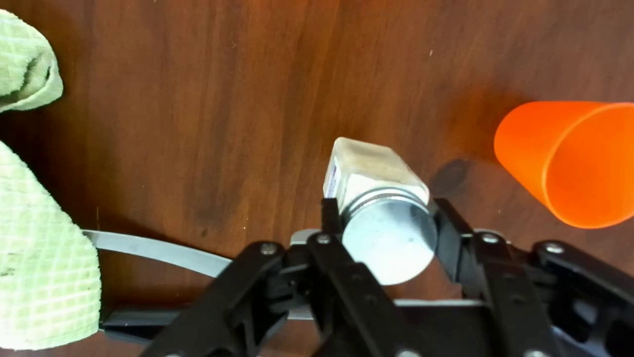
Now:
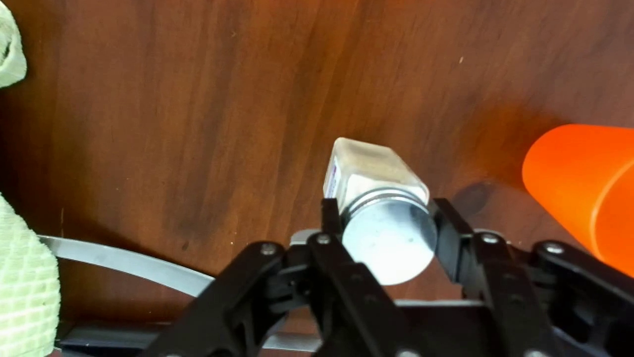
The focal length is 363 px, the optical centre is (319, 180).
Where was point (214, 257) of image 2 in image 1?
[230, 241]
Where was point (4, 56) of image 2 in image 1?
[46, 79]
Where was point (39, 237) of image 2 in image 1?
[82, 230]
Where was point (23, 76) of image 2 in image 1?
[60, 94]
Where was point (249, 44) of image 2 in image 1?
[247, 53]
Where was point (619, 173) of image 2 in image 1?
[560, 137]
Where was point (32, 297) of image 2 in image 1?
[79, 283]
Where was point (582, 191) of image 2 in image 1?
[535, 155]
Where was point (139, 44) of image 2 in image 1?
[155, 60]
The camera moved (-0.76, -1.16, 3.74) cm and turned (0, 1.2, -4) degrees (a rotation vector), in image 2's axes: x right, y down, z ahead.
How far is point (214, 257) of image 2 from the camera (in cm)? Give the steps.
Match in image 1: (230, 241)
Lens distortion: small
Corrected for the turn = (230, 241) rotated by (0, -1.2, 4) degrees = (218, 235)
Shift in y = 235 - 257 = -22 px
Pixels from centre = 235 - 180 = 55 px
Depth = (focal length × move down - pixels from centre × move ahead) / shift = (363 × (-1.16) - 55 × 3.74) / (-22) = (-421.08 - 205.7) / (-22) = -626.78 / (-22) = 28.5 cm
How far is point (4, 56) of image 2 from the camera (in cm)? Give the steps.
Match in image 1: (46, 79)
Lens distortion: small
Corrected for the turn = (46, 79) rotated by (0, -1.2, 4) degrees = (42, 58)
Shift in x = 42 - 4 = 38 px
Pixels from centre = 42 - 319 = -277 px
Depth = (focal length × move right - pixels from centre × move ahead) / shift = (363 × (-0.76) - (-277) × 3.74) / 38 = (-275.88 - (-1035.98)) / 38 = 760.1 / 38 = 20.0 cm
